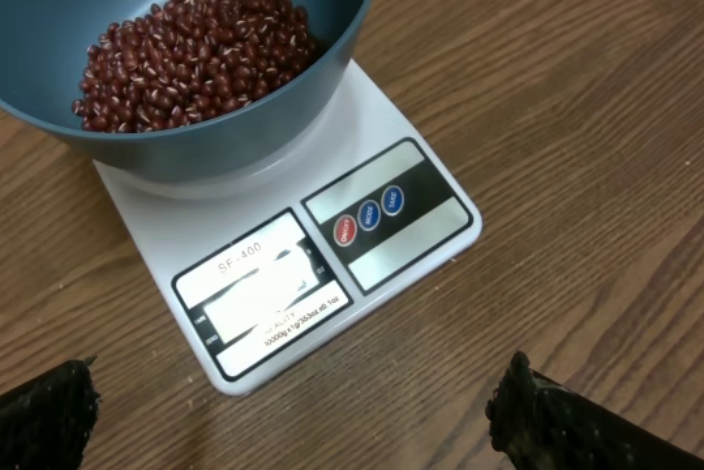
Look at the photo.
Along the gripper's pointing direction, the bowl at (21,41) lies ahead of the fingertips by 14 centimetres.
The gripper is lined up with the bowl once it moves 13 centimetres left and 7 centimetres up.
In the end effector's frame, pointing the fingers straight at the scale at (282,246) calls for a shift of 1 centimetre left and 2 centimetres down.
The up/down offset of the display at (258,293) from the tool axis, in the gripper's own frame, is 4 centimetres down.
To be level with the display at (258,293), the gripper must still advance 10 centimetres.
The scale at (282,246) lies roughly 11 centimetres from the fingertips.
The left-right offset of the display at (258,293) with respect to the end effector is 2 centimetres left.
